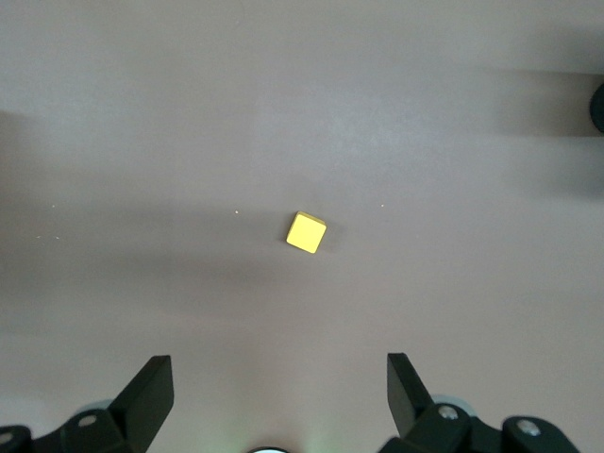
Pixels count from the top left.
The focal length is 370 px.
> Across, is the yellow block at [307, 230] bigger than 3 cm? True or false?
true
